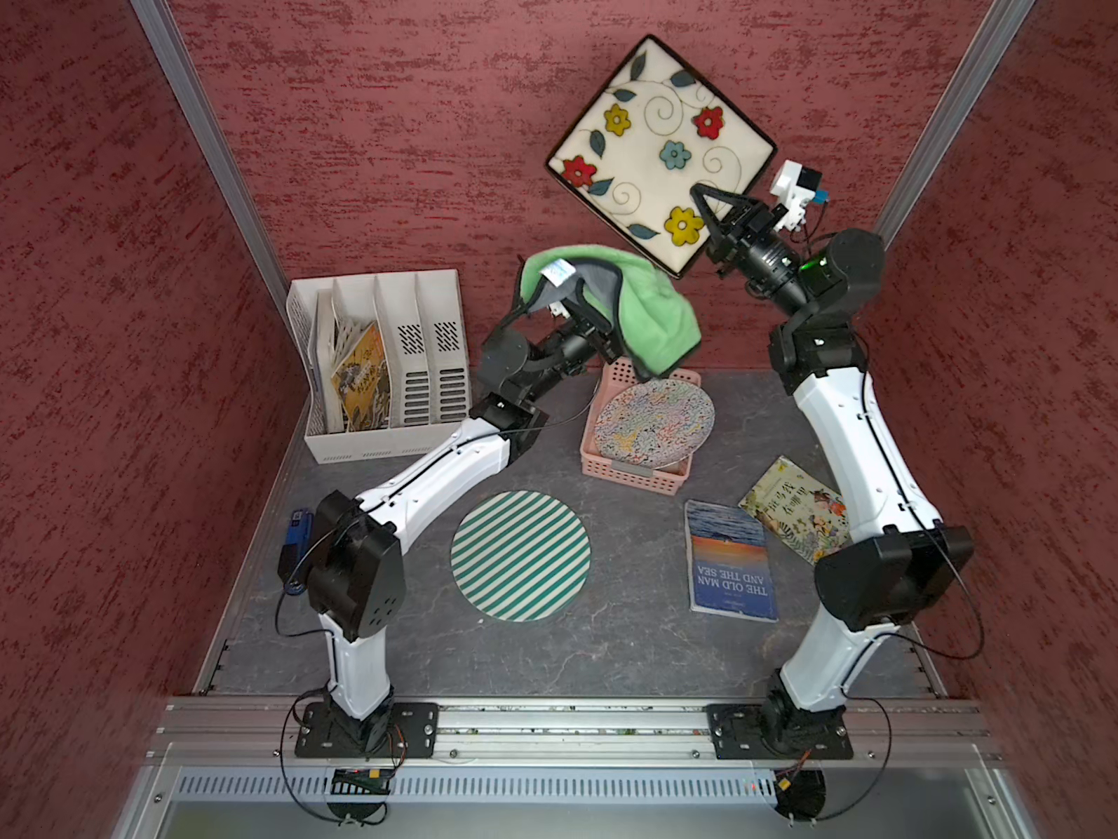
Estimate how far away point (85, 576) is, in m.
0.630
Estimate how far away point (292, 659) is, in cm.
81.6
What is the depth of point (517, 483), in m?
1.034
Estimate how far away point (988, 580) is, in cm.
76.2
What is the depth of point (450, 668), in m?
0.813
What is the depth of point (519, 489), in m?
1.020
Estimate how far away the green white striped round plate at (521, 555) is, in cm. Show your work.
Physical size: about 24.9 cm
Opposite edges: (473, 603), (569, 507)
Size in the image = sqrt((569 - 473)^2 + (603 - 507)^2) = 136 px
Focal length: about 510 px
Distance = focal length * physical size / size in the image = 510 * 24.9 / 136 = 93.4 cm
